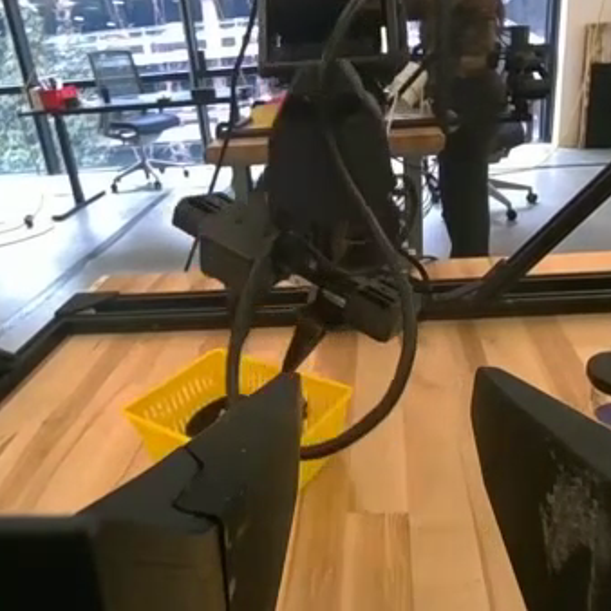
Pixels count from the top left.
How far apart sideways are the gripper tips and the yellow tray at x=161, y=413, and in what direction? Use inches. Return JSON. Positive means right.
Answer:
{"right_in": -6.3}
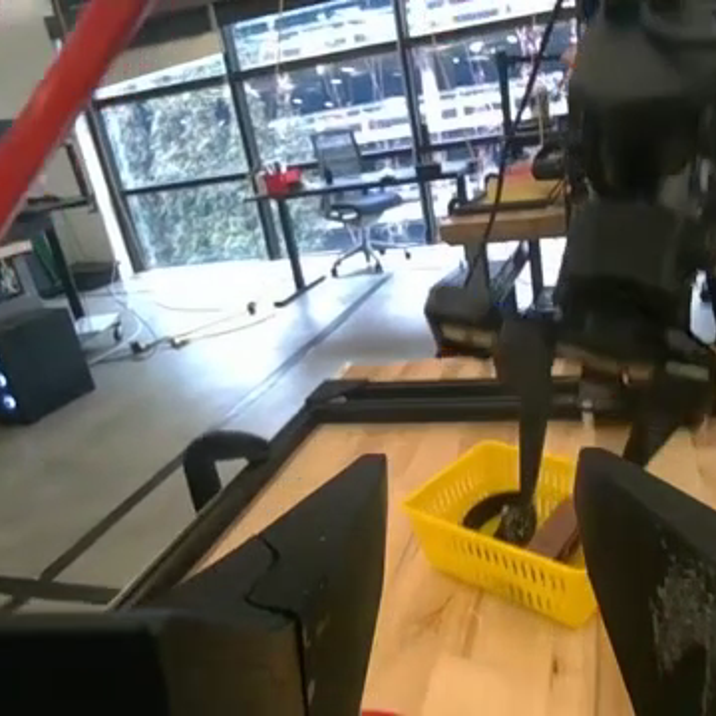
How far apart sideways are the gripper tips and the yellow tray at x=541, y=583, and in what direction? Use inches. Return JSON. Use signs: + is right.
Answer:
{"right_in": 2.3}
